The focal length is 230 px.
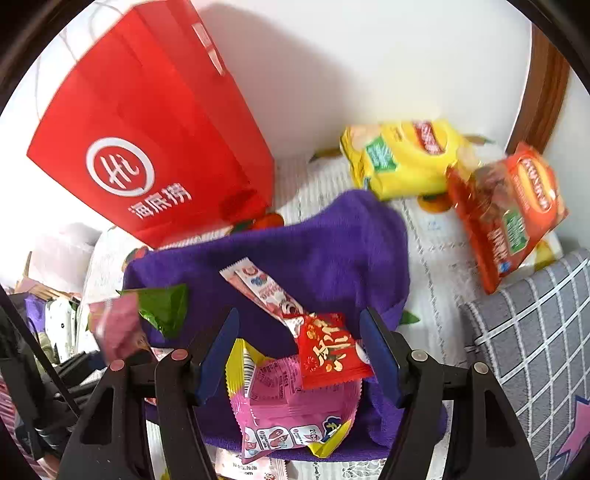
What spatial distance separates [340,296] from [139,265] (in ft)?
0.890

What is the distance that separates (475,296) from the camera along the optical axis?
169 millimetres

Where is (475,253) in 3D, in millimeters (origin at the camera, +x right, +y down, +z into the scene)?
(169, 1, 171)

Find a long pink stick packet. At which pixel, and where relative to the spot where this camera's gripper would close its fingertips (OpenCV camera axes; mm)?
[266,292], offset (-30, -2, 64)

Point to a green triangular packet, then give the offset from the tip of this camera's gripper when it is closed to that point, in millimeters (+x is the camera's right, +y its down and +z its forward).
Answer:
(162,307), offset (-158, 27, 92)

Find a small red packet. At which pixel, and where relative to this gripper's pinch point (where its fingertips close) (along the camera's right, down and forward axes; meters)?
(328, 351), offset (0.019, 0.032, 0.017)

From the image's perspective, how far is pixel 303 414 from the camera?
119mm

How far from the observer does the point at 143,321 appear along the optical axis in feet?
0.823

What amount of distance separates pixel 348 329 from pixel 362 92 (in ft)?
0.913

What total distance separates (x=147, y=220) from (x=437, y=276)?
34.1cm

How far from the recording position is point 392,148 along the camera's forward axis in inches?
8.31

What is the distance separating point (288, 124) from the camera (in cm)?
27.7

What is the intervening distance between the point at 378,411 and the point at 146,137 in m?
0.295

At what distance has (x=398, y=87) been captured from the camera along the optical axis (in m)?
0.221

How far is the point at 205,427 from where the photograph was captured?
6.19 inches

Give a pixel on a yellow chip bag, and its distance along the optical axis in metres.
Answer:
(406, 159), 0.208 metres

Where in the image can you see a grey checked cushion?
[535, 332]

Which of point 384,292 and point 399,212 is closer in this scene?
point 384,292

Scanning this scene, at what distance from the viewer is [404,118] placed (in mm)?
264

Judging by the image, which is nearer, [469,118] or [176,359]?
[176,359]

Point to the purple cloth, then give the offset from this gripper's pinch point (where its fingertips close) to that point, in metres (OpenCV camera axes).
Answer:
(332,251), offset (0.030, -0.037, 0.087)

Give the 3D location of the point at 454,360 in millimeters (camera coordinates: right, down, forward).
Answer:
(138, 97, 152)

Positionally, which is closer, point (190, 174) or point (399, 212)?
point (190, 174)
